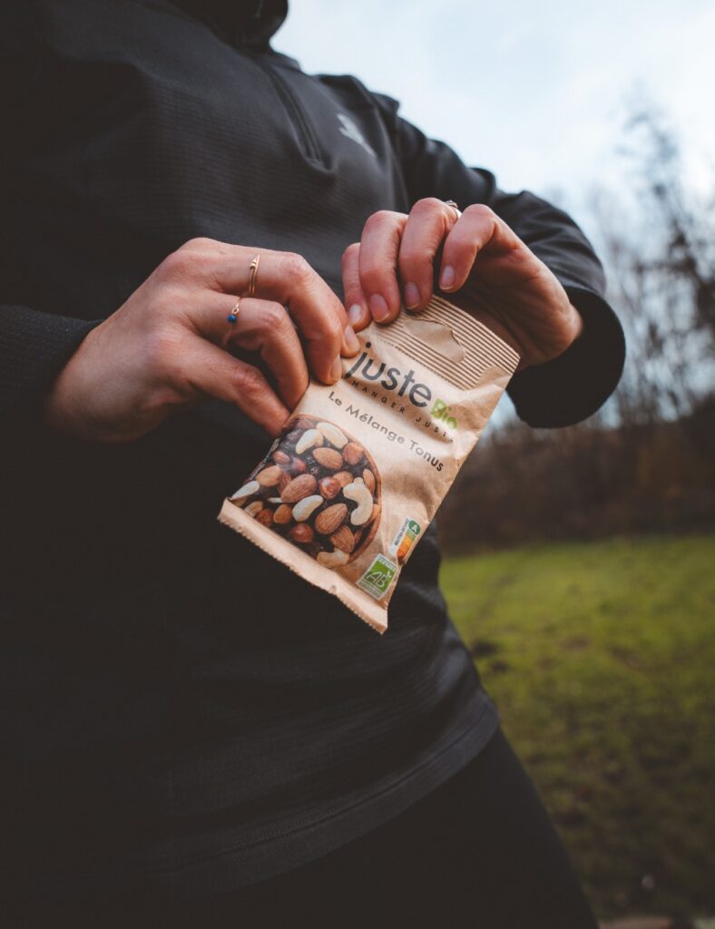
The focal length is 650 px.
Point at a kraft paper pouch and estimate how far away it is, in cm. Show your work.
Location: (374, 454)
Edges: (290, 568), (472, 317)
Apparent size = sqrt((472 - 290)^2 + (568 - 317)^2) = 310 px
Physical size: about 12.3 cm
Distance = focal length * physical size / apparent size = 650 * 12.3 / 310 = 25.8 cm
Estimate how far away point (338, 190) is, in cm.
34.5
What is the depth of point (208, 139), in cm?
30.2
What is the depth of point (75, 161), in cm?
28.3
